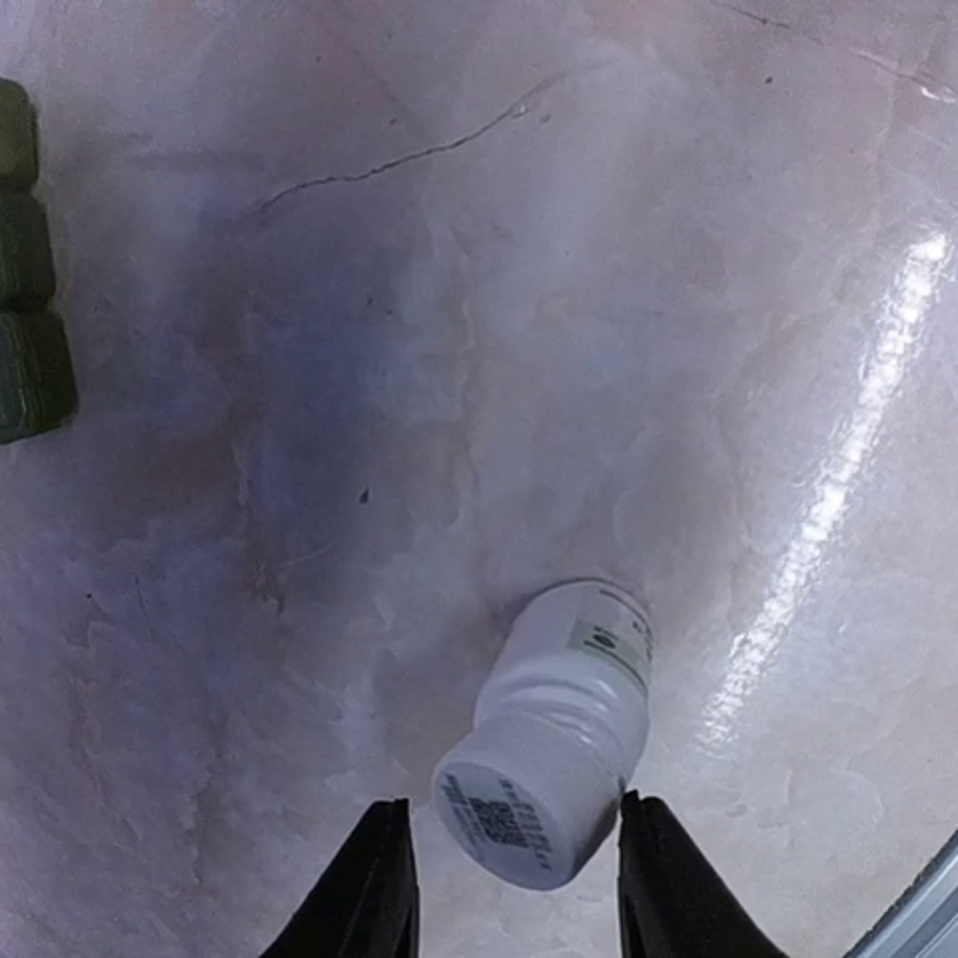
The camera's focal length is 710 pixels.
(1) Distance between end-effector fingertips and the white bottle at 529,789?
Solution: 0.016m.
